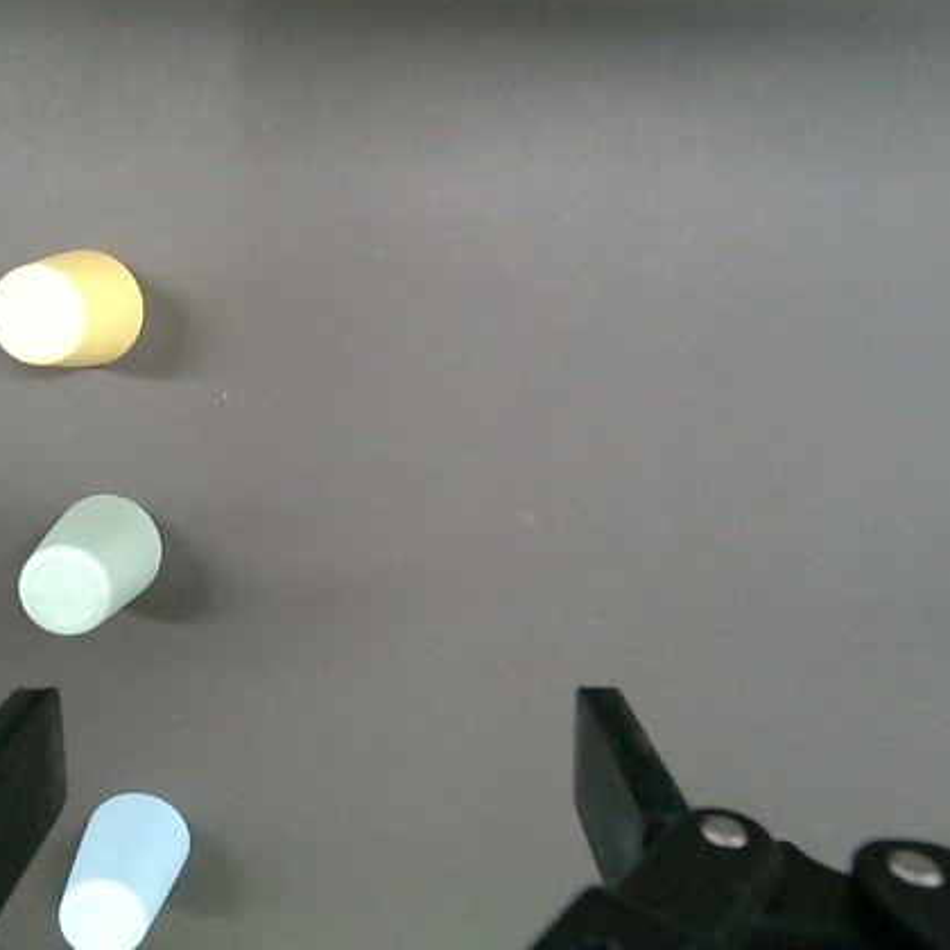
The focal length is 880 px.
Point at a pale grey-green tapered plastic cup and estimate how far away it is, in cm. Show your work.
Pixel: (98, 559)
Opposite edges: (53, 529), (126, 602)
Span in the image = √((126 - 53)² + (602 - 529)²) = 103 px
Physical span ≈ 6.4 cm
Distance = focal length × physical span / span in the image = 880 × 6.4 / 103 = 54.7 cm
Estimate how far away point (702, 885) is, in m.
0.095
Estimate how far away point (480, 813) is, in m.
0.634
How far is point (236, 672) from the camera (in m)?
0.619
